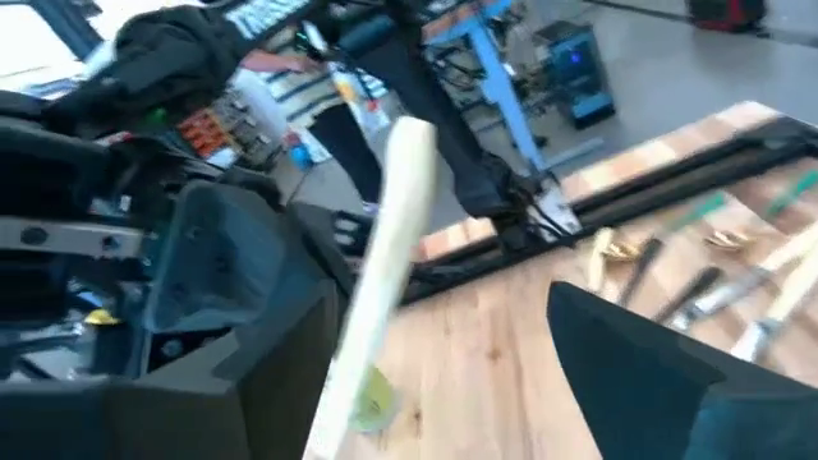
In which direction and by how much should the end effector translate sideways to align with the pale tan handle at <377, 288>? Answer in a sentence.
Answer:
The sideways correction needed to align the end effector with the pale tan handle at <377, 288> is 21 mm to the left.
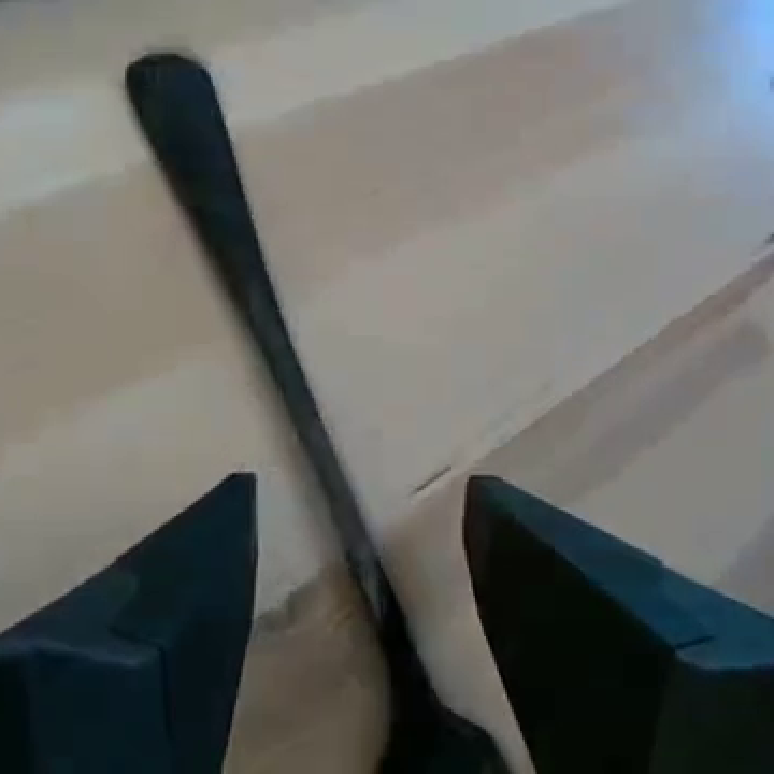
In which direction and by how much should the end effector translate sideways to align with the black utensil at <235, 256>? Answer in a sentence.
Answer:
The sideways correction needed to align the end effector with the black utensil at <235, 256> is 20 mm to the left.
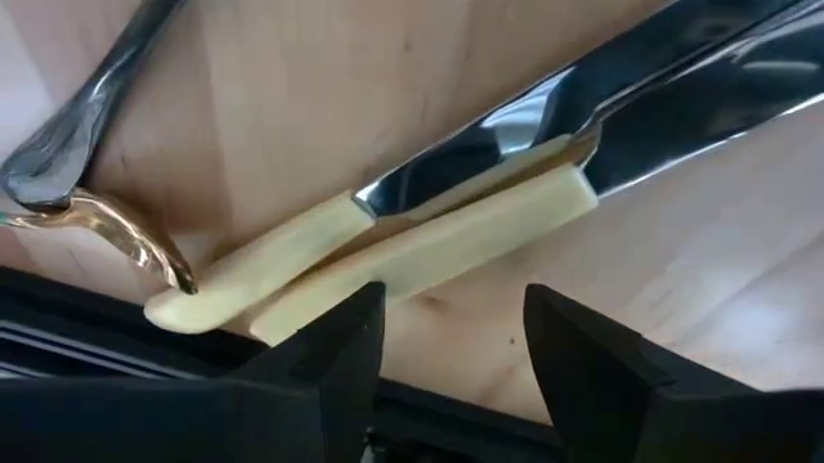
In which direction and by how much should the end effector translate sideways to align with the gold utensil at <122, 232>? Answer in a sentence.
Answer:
The sideways correction needed to align the end effector with the gold utensil at <122, 232> is 94 mm to the left.
